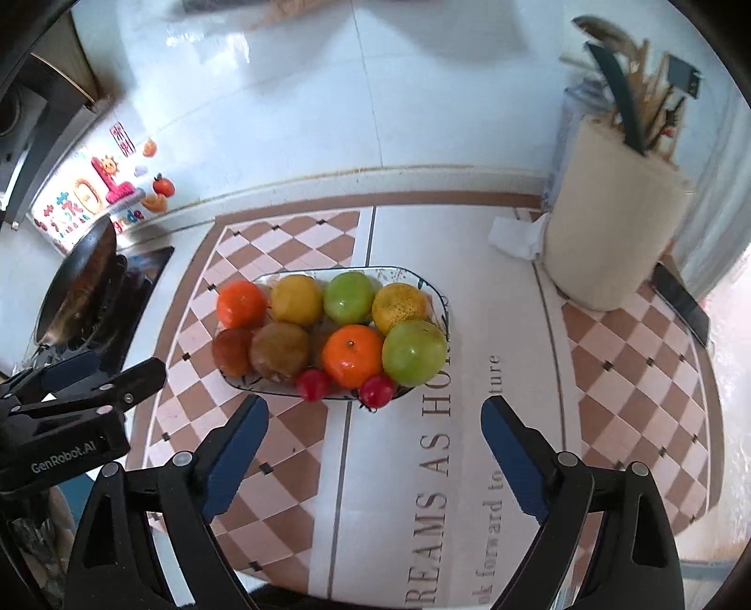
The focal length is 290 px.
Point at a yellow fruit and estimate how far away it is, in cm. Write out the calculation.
Position in the image: (397, 301)
Edge pixels: (372, 316), (424, 294)
Size in pixels = √((424 - 372)² + (316 - 294)²) = 56 px
True size ≈ 5.3 cm
Depth = focal length × true size / size in pixels = 290 × 5.3 / 56 = 27.4 cm
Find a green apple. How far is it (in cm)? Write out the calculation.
Position in the image: (416, 348)
Edge pixels: (393, 380), (434, 325)
Size in pixels = √((434 - 393)² + (380 - 325)²) = 69 px
True size ≈ 5.6 cm
Depth = focal length × true size / size in pixels = 290 × 5.6 / 69 = 23.5 cm
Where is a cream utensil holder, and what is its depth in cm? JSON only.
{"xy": [585, 257], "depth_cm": 25.3}
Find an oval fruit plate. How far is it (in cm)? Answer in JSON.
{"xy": [381, 276], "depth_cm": 33.4}
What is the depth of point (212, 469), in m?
0.069
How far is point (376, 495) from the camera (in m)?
0.237
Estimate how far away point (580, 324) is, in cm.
28.6
